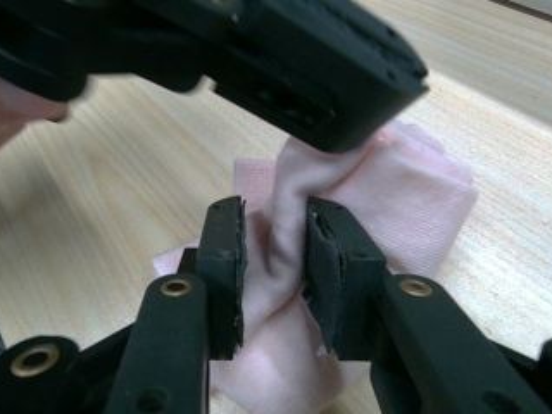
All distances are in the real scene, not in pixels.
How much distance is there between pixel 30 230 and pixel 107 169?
0.136 ft

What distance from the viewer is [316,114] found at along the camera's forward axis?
7.8 centimetres

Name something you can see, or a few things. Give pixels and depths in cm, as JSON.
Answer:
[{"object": "pink cloth", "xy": [413, 207], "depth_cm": 9.1}]

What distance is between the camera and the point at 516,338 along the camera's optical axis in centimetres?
10.7

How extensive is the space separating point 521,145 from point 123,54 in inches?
5.13

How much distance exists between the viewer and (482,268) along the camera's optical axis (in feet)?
0.383

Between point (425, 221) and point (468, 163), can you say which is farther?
point (468, 163)

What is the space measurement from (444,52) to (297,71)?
11.2cm

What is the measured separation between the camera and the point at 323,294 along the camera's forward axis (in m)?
0.077

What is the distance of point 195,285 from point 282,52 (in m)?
0.044

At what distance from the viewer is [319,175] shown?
8.9 centimetres

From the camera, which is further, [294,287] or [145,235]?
[145,235]

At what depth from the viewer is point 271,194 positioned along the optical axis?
0.092m

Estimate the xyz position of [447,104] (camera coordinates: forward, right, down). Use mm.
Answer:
(145, 63, -38)

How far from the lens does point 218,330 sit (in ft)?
0.219

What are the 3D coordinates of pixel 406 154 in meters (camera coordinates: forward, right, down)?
(0.092, 0.031, -0.012)

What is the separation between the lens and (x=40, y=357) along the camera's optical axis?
0.052 meters
